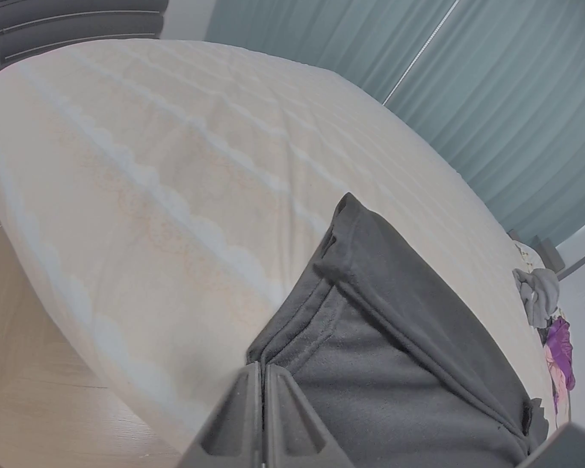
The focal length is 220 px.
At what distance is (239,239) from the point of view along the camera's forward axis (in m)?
0.127

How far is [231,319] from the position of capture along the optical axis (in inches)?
3.86

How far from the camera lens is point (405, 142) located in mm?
617

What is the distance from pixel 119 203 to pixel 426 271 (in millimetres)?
233

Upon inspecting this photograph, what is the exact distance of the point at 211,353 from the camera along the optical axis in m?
0.085

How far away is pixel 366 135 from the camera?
408 mm

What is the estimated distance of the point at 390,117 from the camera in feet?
2.945

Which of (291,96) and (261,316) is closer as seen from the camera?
(261,316)

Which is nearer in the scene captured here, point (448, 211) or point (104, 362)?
point (104, 362)

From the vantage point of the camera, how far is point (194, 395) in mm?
73

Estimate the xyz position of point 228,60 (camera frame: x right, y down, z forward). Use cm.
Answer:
(-11.3, -34.5, 36.8)

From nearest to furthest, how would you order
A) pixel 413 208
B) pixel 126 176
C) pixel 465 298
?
pixel 126 176 < pixel 465 298 < pixel 413 208

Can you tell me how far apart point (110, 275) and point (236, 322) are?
66mm

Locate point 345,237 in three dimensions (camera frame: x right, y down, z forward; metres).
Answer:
(0.035, 0.002, 0.147)

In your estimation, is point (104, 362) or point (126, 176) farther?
point (126, 176)

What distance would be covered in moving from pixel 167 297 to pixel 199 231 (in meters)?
0.042

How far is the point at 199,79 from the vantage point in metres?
0.247

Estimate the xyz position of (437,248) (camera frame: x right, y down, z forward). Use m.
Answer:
(0.191, 0.015, 0.267)

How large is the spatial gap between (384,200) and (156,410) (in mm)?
281

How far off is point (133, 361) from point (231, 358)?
0.146 ft

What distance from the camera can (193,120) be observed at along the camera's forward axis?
0.180 metres

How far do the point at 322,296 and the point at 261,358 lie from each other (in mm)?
47

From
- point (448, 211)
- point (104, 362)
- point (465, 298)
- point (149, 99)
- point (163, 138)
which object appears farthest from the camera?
point (448, 211)
